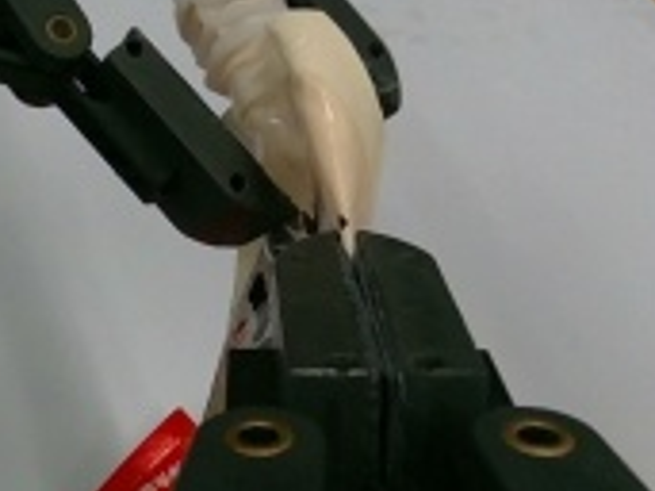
point (599, 182) observed depth ... 41.0 centimetres
depth at point (407, 477) ... 8.0 centimetres
point (591, 116) distance from viewpoint ... 43.9 centimetres
point (484, 78) → point (591, 116) length ... 5.8 centimetres
direct distance point (135, 17)–point (492, 74) ... 19.1 centimetres
point (427, 155) to point (599, 182) dist ... 8.4 centimetres
